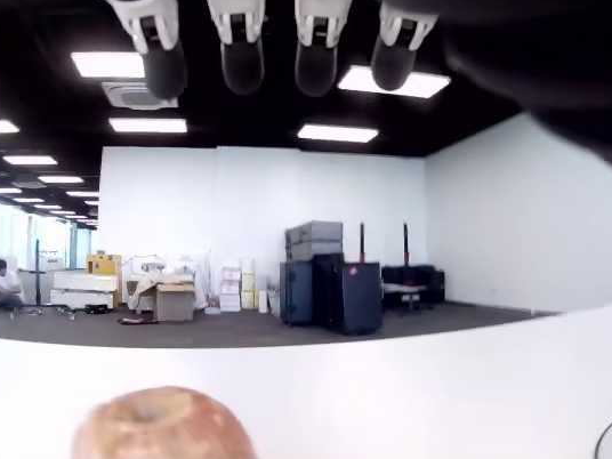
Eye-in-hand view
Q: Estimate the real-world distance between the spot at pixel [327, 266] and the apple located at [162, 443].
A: 4.39 metres
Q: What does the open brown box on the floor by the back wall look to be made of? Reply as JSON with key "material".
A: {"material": "cardboard"}
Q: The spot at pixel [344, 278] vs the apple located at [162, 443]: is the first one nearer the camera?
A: No
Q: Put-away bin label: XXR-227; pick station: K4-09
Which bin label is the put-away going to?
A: The put-away bin label is XXR-227.
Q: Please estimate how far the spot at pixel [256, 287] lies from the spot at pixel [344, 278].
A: 1.62 metres
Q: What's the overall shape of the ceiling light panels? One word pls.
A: Rectangular
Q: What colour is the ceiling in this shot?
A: The ceiling is black.
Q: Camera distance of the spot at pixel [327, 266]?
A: 4.52 metres
